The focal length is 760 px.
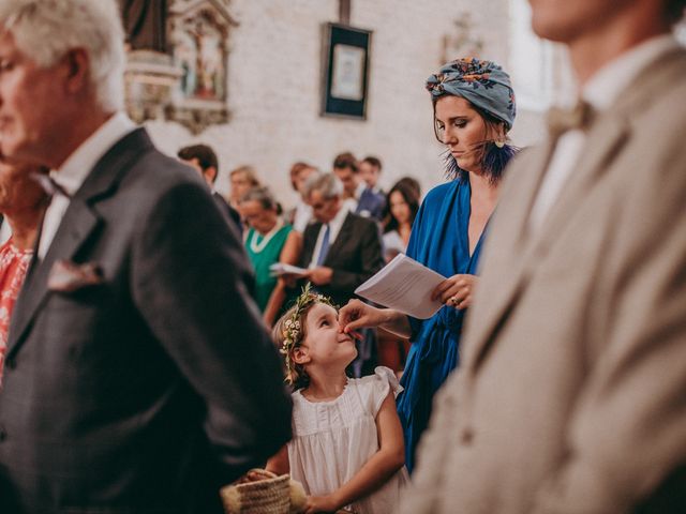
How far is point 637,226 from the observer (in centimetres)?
82

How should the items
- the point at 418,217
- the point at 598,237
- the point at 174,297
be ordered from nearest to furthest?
the point at 598,237 → the point at 174,297 → the point at 418,217

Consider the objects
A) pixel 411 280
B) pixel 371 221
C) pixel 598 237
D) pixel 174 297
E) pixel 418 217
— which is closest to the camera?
pixel 598 237

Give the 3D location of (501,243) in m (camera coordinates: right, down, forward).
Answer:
(0.21, -0.02, 1.02)

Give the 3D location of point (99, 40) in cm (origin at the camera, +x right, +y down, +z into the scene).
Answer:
(-44, -39, 137)

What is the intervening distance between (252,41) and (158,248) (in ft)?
29.8

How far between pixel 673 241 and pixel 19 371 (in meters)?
1.06

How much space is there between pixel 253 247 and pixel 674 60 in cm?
461

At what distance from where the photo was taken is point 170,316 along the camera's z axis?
122cm

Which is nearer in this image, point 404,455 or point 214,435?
point 214,435

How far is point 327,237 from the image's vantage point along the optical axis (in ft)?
16.6

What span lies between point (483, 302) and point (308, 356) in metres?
1.66

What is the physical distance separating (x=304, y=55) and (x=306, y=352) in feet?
27.5

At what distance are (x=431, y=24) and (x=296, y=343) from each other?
33.5 feet

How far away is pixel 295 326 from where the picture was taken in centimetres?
267

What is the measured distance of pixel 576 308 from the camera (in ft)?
2.80

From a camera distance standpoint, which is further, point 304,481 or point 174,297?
point 304,481

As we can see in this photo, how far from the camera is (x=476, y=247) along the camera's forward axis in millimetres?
2301

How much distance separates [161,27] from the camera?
27.3 ft

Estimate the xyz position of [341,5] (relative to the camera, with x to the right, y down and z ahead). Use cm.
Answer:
(-2, -354, 1069)

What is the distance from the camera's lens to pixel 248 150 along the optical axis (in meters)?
9.89

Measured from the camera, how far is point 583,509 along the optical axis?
82 centimetres
